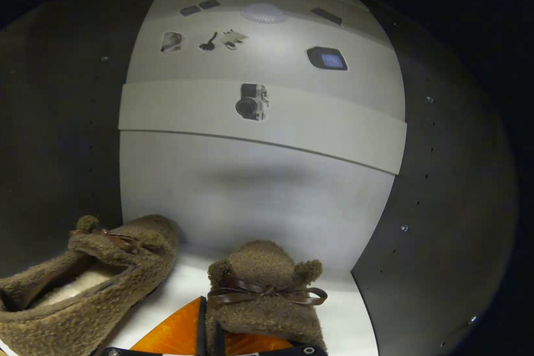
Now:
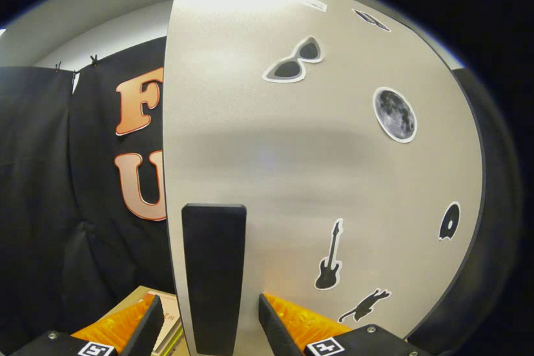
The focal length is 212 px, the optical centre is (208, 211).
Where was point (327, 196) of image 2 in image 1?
moved
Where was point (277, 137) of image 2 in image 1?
moved
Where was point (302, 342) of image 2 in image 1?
on the gripper
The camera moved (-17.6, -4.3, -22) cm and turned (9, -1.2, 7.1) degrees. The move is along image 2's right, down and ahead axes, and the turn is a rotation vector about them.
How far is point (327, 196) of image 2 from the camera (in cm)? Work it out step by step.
In image 1: it moved, so can't triangulate
Depth by eye: about 11.6 cm
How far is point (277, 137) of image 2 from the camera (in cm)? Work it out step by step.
In image 1: it moved, so can't triangulate
Depth by eye: about 11.4 cm
